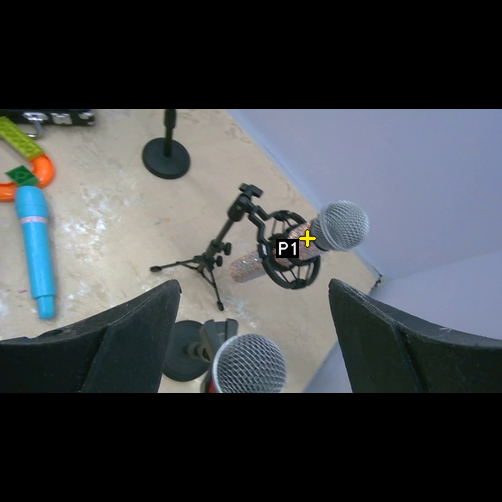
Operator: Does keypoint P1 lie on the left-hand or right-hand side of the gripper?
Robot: Right.
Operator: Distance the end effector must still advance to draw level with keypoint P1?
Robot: 11.6 centimeters.
